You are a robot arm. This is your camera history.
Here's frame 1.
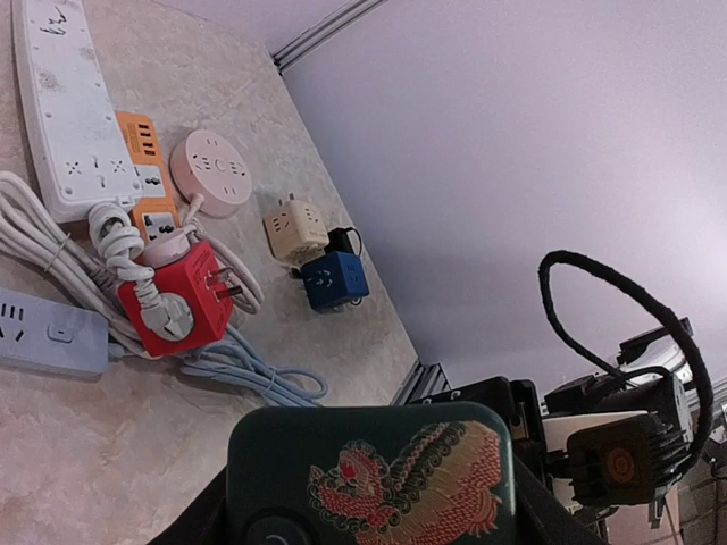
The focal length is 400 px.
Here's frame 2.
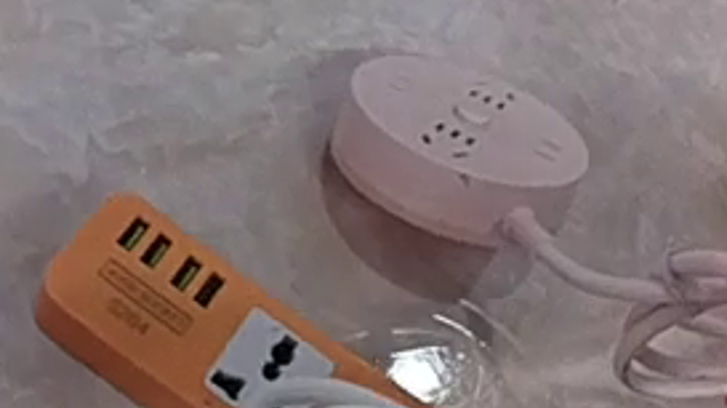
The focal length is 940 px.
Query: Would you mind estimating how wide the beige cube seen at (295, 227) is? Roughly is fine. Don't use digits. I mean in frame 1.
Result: Eight centimetres
